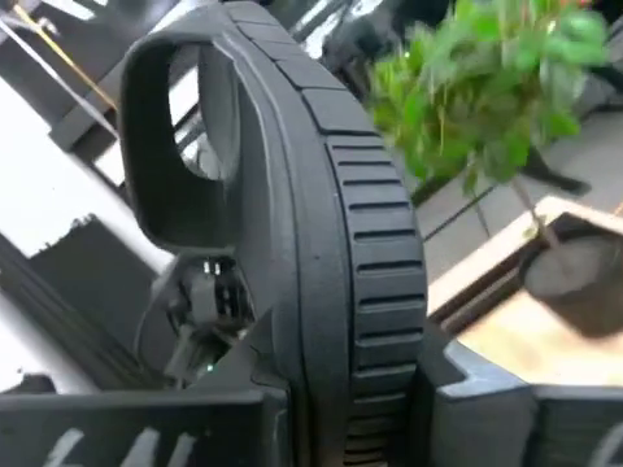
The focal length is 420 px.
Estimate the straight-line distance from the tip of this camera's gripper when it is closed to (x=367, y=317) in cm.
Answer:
4.6

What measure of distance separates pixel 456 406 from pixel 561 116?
1.432 ft

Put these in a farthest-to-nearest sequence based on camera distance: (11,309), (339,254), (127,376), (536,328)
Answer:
1. (11,309)
2. (127,376)
3. (536,328)
4. (339,254)

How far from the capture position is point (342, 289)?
0.210 feet

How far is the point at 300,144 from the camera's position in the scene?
0.234 feet

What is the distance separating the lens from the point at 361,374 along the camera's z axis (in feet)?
0.22

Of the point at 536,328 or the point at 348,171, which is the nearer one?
the point at 348,171

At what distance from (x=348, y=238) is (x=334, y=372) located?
21 millimetres

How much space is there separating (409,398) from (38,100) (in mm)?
3684

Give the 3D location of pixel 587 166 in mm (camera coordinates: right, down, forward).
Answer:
(1604, -389, 2476)

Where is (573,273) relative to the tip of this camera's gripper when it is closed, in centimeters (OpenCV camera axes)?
(31.3, 3.0, 41.2)

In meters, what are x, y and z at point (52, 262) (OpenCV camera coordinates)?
(-1.954, 0.220, 3.096)

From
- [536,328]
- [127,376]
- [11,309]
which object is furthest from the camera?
[11,309]

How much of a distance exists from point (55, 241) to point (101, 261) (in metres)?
0.36

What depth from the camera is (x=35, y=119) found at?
2.98 m

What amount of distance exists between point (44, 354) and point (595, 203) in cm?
343.3

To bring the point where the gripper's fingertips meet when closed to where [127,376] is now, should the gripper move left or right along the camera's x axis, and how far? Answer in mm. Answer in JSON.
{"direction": "left", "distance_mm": 317}

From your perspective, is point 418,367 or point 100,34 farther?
point 100,34

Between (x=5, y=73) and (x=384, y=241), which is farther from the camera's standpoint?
(x=5, y=73)

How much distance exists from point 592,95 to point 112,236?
3.69m

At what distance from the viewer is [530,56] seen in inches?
15.10

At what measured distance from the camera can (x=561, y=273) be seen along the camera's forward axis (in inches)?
21.08

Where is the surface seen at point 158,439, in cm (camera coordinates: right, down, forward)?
(-1.3, 1.7, 3.5)

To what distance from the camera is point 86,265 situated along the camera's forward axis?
315.3 cm

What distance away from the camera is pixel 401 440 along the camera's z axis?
0.238 feet

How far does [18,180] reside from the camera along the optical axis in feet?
9.69

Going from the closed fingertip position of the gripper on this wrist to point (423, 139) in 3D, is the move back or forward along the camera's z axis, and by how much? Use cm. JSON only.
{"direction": "forward", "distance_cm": 33.8}
